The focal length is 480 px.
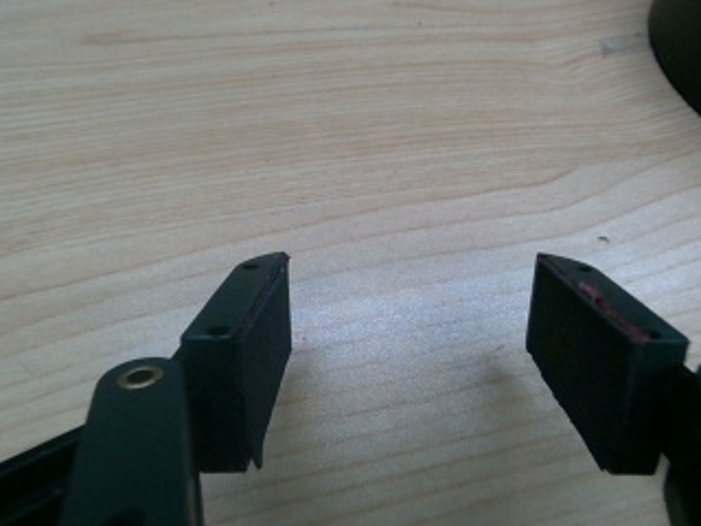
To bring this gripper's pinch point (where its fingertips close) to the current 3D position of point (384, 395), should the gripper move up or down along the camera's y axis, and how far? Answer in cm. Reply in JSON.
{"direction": "down", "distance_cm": 2.3}

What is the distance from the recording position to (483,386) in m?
0.11

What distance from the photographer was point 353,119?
0.508 ft

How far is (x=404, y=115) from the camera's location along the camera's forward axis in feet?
0.51

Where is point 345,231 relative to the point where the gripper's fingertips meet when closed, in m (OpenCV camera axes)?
(-0.015, -0.016, 0.020)

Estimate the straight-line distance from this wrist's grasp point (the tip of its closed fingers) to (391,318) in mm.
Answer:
9

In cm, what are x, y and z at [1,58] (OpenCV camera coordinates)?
(-12.4, -7.3, 17.1)

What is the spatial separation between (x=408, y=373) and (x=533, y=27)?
14.6 centimetres

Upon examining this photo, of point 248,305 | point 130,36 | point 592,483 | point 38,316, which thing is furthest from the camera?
point 130,36

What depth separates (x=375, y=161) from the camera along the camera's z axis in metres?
0.15

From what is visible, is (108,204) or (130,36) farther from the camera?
(130,36)

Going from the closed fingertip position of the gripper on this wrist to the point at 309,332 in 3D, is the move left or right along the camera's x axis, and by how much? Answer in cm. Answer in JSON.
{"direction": "left", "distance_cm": 2.3}

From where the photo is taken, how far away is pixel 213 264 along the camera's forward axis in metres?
0.13

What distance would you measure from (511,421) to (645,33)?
162 millimetres

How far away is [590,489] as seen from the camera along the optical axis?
3.89 inches

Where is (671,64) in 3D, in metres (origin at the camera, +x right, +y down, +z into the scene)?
(0.112, -0.070, 0.162)

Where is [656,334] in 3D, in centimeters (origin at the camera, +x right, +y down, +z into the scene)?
(4.4, 1.0, 6.6)

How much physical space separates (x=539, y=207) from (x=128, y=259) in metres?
0.12

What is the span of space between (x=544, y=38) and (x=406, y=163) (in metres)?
0.08

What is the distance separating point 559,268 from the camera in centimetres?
8.7

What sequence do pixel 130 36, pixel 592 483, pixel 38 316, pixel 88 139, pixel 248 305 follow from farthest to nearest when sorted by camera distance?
pixel 130 36, pixel 88 139, pixel 38 316, pixel 592 483, pixel 248 305

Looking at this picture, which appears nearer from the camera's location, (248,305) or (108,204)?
(248,305)

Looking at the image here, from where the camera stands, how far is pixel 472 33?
0.18 m

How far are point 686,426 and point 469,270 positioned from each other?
0.224 ft

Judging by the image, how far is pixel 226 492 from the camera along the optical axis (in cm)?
10.0

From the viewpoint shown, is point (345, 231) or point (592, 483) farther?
point (345, 231)

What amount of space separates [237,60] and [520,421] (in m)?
0.15
